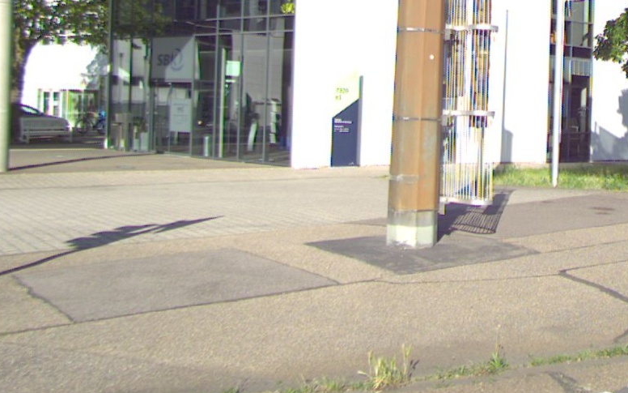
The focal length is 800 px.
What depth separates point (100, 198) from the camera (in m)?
14.9

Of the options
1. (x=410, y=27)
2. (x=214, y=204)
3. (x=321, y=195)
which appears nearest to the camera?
(x=410, y=27)

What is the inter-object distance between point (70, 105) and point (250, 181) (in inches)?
1468

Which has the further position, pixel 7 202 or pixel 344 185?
pixel 344 185

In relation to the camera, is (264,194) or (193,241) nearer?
(193,241)

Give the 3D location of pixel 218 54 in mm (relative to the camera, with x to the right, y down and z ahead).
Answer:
(-2911, -4271, 25887)

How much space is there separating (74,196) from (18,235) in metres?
5.09

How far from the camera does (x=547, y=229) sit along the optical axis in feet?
30.2

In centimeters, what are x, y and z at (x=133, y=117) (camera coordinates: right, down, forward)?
(-625, -279, 3038)

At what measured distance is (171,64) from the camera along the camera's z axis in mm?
27711

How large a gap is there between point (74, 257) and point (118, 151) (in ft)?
63.0

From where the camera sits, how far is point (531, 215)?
10.3m

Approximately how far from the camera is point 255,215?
11384 millimetres

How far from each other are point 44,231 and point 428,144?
15.7 ft

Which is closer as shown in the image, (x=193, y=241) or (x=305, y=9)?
(x=193, y=241)

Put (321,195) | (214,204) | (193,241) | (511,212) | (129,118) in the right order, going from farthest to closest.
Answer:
(129,118)
(321,195)
(214,204)
(511,212)
(193,241)

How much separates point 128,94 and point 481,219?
69.7 ft

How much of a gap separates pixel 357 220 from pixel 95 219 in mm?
3594

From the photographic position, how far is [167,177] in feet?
64.8

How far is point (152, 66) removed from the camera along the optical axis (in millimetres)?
28542

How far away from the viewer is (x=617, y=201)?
11.5 metres

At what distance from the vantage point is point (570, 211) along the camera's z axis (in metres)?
10.5

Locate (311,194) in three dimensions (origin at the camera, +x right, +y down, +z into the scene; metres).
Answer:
(-0.02, -0.05, 14.54)
